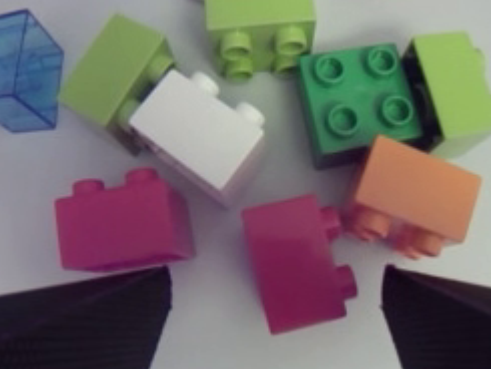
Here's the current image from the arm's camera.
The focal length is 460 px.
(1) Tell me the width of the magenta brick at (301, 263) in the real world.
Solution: 2.0 cm
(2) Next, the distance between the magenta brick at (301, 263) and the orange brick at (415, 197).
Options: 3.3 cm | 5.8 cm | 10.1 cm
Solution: 3.3 cm
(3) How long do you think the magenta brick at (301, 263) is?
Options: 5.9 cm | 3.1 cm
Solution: 3.1 cm
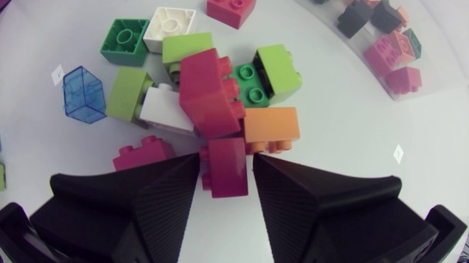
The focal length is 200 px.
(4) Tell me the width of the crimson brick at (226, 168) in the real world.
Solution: 1.8 cm
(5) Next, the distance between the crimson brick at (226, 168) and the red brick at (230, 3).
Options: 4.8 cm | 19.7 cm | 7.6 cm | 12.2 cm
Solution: 12.2 cm
